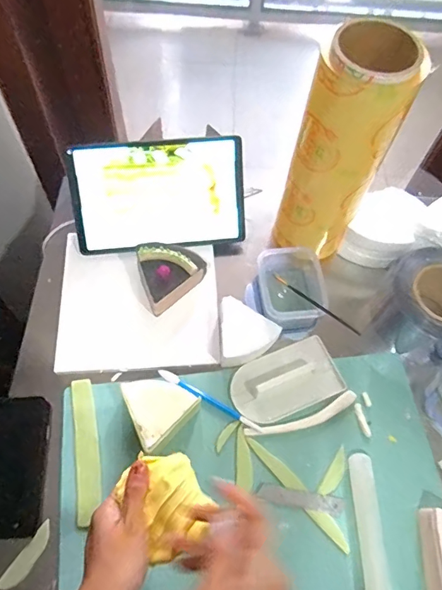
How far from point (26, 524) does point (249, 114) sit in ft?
6.203

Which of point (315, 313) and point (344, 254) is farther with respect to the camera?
point (344, 254)

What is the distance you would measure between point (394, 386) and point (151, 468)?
357 millimetres

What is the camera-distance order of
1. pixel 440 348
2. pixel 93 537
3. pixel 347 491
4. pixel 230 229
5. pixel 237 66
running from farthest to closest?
pixel 237 66, pixel 230 229, pixel 440 348, pixel 347 491, pixel 93 537

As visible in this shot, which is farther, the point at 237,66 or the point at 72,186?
the point at 237,66

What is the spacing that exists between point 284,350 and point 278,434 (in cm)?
10.8

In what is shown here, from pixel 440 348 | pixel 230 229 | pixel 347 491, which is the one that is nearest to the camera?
pixel 347 491

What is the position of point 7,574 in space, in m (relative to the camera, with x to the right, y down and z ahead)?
(-0.222, 0.291, 0.485)

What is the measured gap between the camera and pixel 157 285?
592 millimetres

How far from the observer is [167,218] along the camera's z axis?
648 mm

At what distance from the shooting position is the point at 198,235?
65.7 centimetres

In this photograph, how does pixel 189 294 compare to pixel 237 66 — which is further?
pixel 237 66

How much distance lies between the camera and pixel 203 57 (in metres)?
1.977

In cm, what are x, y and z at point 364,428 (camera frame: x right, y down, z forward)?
(17.7, 16.4, 57.2)

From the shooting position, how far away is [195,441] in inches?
21.91

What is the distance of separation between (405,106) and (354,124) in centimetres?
5.0

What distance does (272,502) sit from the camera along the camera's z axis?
0.530 metres

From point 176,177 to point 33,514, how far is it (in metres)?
0.446

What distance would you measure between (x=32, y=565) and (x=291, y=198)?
1.691 ft

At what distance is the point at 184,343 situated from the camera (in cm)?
61.5

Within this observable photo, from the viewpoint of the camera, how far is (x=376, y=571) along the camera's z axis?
50.3 centimetres

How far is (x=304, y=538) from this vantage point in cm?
51.8

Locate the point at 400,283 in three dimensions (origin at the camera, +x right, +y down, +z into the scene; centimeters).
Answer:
(22.9, -1.4, 59.2)
